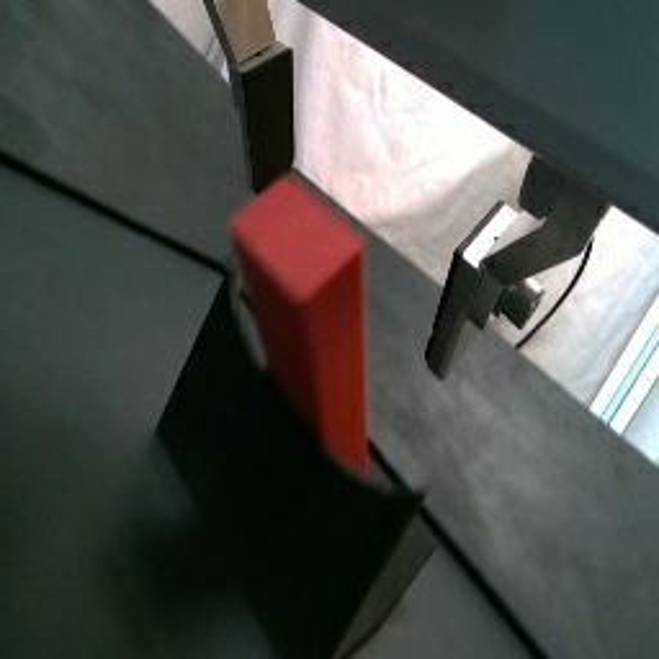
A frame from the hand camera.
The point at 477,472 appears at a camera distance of 37 centimetres.
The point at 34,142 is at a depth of 34 centimetres.
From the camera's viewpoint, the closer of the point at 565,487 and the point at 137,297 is the point at 137,297.
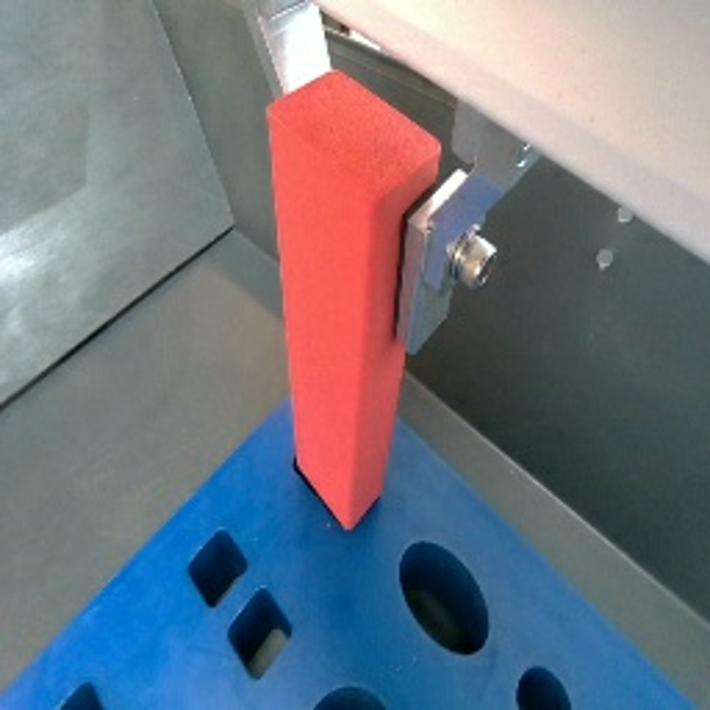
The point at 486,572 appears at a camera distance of 21 centimetres.
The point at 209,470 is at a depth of 29 centimetres.
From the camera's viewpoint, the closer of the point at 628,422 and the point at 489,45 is the point at 489,45.
